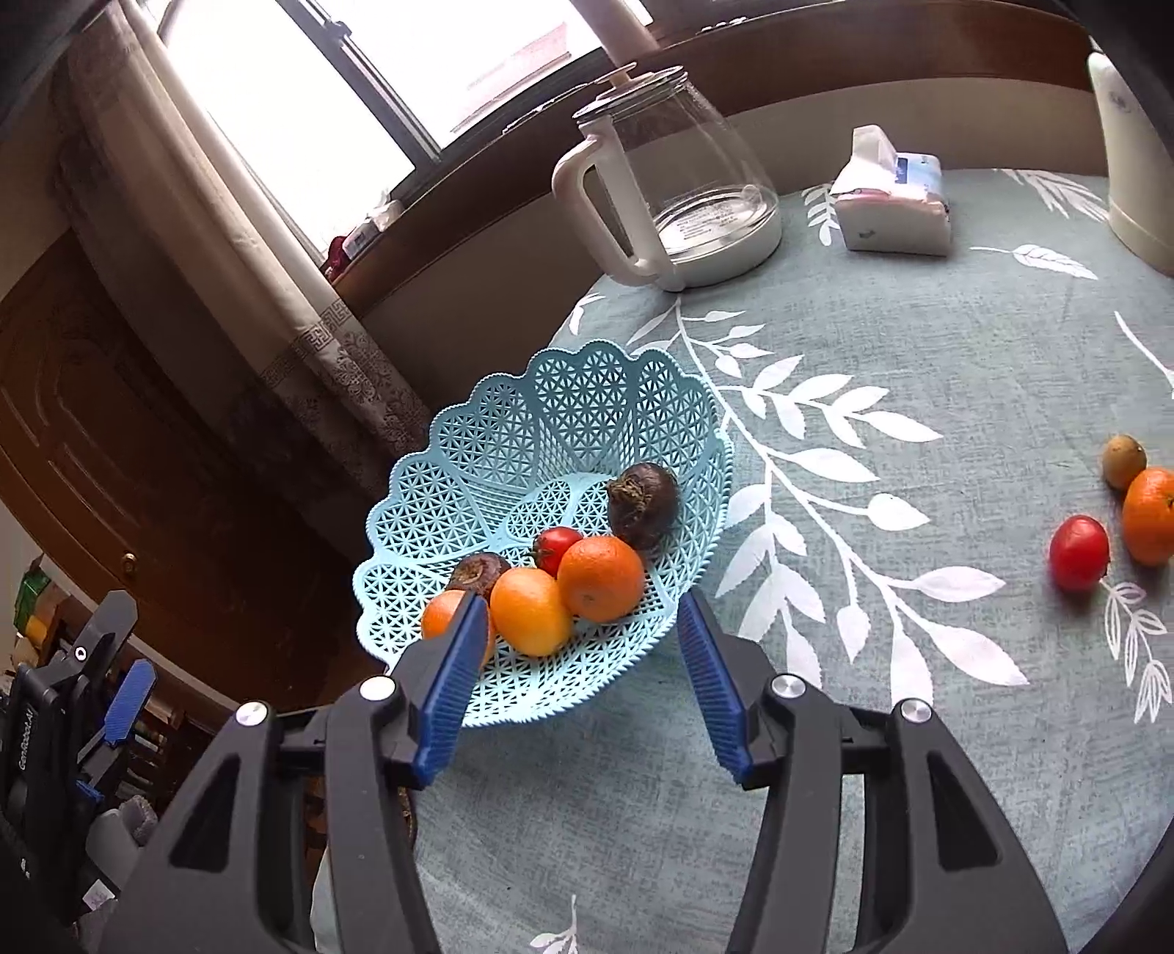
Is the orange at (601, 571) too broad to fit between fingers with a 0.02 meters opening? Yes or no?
yes
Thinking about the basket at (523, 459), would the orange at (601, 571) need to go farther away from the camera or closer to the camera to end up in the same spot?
farther
